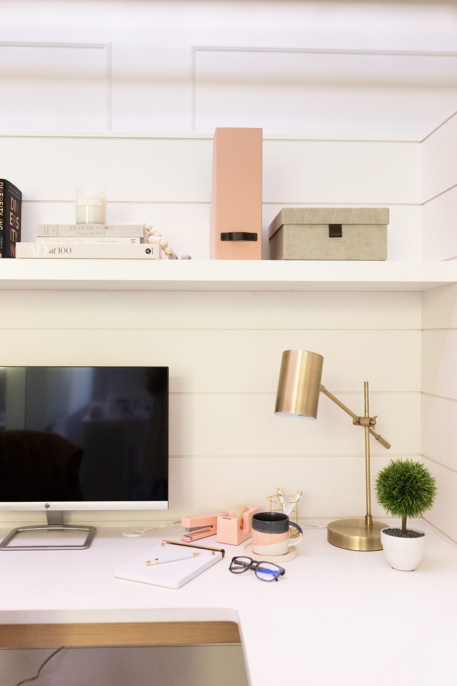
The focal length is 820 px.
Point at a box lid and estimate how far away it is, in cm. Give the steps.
Pixel: (329, 215)
Endpoints: (271, 222), (388, 213)
Size in the image = sqrt((388 - 271)**2 + (222 - 213)**2) = 117 px
Physical size ~ 27.5 cm
Depth = focal length * physical size / size in the image = 820 * 27.5 / 117 = 192.7 cm
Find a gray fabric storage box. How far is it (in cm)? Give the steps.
Pixel: (330, 233)
Endpoints: (268, 235), (386, 232)
Size in the image = sqrt((386 - 268)**2 + (235 - 232)**2) = 118 px
Physical size ~ 27.8 cm
Depth = focal length * physical size / size in the image = 820 * 27.8 / 118 = 193.2 cm
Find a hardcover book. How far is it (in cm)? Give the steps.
Pixel: (87, 251)
Endpoints: (16, 250), (158, 251)
Size in the image = sqrt((158 - 16)**2 + (251 - 250)**2) = 142 px
Physical size ~ 33.0 cm
Depth = focal length * physical size / size in the image = 820 * 33.0 / 142 = 190.6 cm
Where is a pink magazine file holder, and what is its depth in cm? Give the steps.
Pixel: (236, 195)
Endpoints: (235, 258), (238, 128)
Size in the image = sqrt((238 - 235)**2 + (258 - 128)**2) = 130 px
Physical size ~ 30.5 cm
Depth = focal length * physical size / size in the image = 820 * 30.5 / 130 = 192.4 cm
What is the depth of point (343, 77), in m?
2.285
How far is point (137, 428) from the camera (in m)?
2.024
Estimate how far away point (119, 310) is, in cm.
212.5
